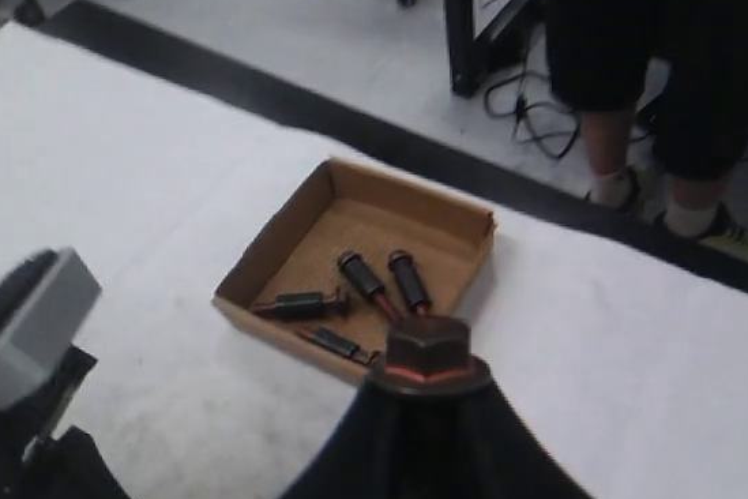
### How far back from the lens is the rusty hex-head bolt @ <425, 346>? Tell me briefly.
Roughly 10.7 cm.

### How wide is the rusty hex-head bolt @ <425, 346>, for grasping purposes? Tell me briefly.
Roughly 1.4 cm.

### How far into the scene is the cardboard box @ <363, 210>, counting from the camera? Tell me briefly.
About 56.6 cm from the camera.

